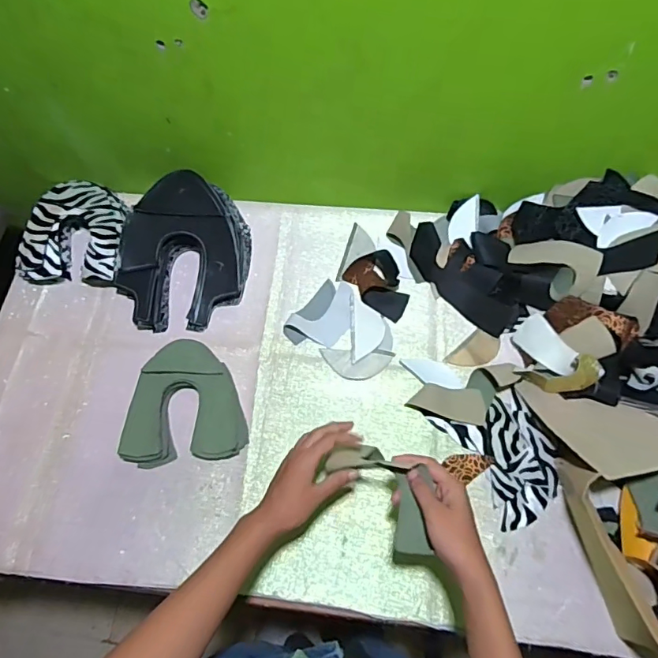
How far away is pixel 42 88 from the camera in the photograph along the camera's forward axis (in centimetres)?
73.5

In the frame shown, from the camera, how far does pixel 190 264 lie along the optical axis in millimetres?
788

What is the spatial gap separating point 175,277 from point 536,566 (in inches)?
26.10

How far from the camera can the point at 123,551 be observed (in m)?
0.64

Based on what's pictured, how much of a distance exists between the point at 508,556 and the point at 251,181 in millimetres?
679

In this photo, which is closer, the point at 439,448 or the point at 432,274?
the point at 439,448

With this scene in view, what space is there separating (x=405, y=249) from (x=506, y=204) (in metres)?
0.17

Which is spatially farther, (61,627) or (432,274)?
(61,627)

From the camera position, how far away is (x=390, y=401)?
713 millimetres

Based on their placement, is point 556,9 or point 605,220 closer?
point 556,9

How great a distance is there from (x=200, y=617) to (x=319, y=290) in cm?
48.1

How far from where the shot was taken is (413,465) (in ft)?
1.80

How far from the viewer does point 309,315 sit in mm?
764

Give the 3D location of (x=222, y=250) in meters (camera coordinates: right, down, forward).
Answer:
(-0.166, -0.123, 0.759)

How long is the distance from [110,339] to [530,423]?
63.8 cm

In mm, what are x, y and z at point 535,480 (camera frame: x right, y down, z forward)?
(271, 198, 664)

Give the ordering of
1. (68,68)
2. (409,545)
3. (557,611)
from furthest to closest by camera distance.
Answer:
(68,68), (557,611), (409,545)

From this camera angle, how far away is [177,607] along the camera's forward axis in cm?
44.0

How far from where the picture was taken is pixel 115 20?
0.59 metres

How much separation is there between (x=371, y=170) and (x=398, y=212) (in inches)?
3.28

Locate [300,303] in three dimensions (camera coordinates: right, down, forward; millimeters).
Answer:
(-46, -42, 782)

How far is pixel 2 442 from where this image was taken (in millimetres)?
701

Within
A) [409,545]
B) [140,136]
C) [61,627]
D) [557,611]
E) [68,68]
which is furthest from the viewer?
[61,627]
